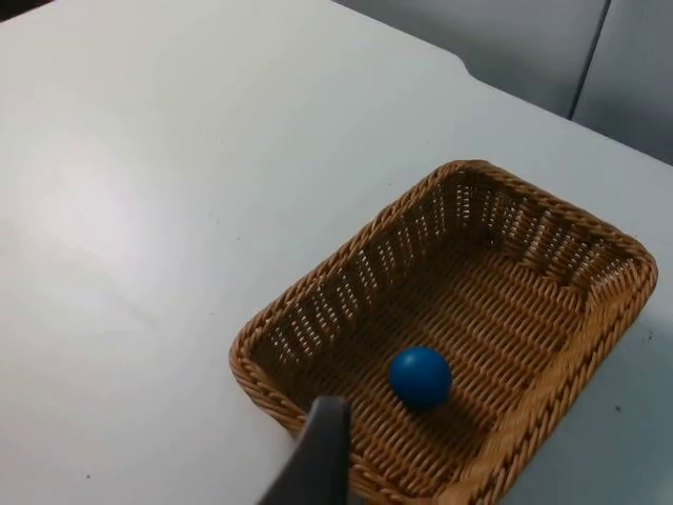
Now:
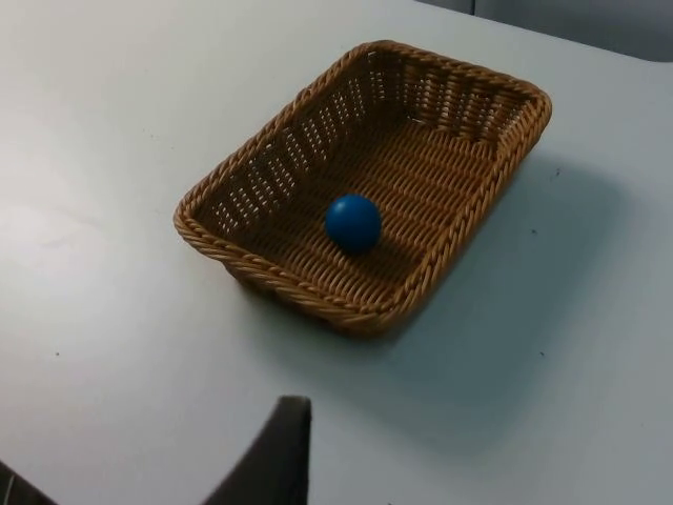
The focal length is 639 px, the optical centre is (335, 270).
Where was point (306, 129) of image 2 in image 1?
[381, 252]
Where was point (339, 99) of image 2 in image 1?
[420, 219]
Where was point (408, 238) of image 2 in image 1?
[477, 398]
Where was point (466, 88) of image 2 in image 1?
[561, 229]
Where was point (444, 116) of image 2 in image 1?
[531, 250]
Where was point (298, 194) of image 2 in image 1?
[363, 321]
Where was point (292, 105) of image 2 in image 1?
[371, 227]
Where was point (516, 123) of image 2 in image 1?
[614, 280]
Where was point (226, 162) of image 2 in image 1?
[294, 288]
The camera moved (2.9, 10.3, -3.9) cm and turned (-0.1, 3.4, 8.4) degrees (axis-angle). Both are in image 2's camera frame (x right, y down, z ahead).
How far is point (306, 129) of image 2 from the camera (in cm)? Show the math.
Match in image 1: (381, 252)
Lens distortion: small
Without the rotation = (381, 252) rotated by (0.1, -3.4, -8.4) degrees = (340, 247)
Parallax in y = 247 - 129 = 118 px
Pixels from centre = 247 - 270 = -23 px
Depth = (focal length * move down - pixels from centre * move ahead) / parallax = (639 * 10.3 - (-23) * (-3.9)) / 118 = (6581.7 - 89.7) / 118 = 6492 / 118 = 55.0 cm
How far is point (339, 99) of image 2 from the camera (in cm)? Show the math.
Match in image 1: (420, 219)
Lens distortion: small
Without the rotation = (420, 219) rotated by (0.1, -3.4, -8.4) degrees = (373, 209)
Parallax in y = 209 - 99 = 110 px
Pixels from centre = 209 - 270 = -61 px
Depth = (focal length * move down - pixels from centre * move ahead) / parallax = (639 * 10.3 - (-61) * (-3.9)) / 110 = (6581.7 - 237.9) / 110 = 6343.8 / 110 = 57.7 cm
